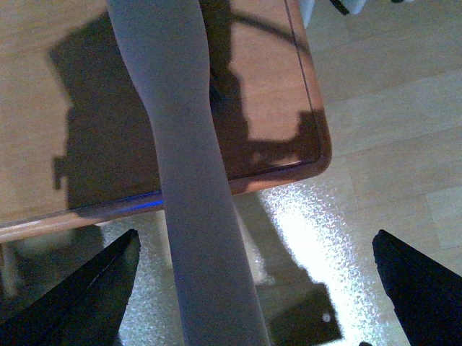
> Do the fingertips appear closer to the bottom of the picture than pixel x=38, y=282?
No
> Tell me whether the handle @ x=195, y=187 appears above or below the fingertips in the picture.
Above
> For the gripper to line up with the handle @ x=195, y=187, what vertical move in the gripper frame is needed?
Up by 12 millimetres
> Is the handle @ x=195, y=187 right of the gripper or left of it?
Left
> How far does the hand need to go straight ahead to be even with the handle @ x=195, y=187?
15 millimetres
